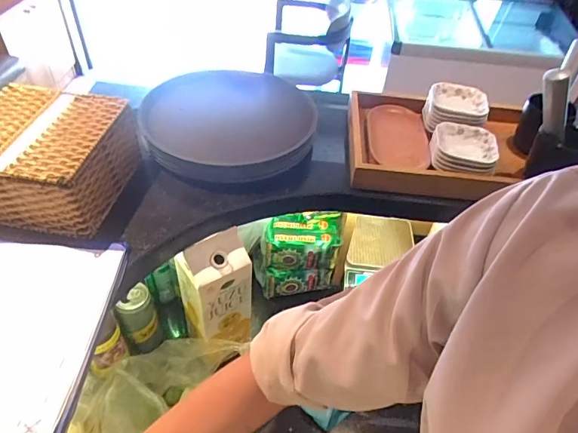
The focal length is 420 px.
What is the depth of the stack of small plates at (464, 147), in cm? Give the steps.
Opposite edges: (429, 147), (498, 147)
Real span ≈ 10.4 cm
Span in pixels = 498 - 429 = 69 px
Distance from the camera = focal length × real span / span in pixels = 420 × 10.4 / 69 = 63.3 cm
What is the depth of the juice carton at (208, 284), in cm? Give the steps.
Opposite edges: (217, 232), (238, 341)
Real span ≈ 17.5 cm
Span in pixels = √((238 - 217)² + (341 - 232)²) = 111 px
Distance from the camera = focal length × real span / span in pixels = 420 × 17.5 / 111 = 66.2 cm
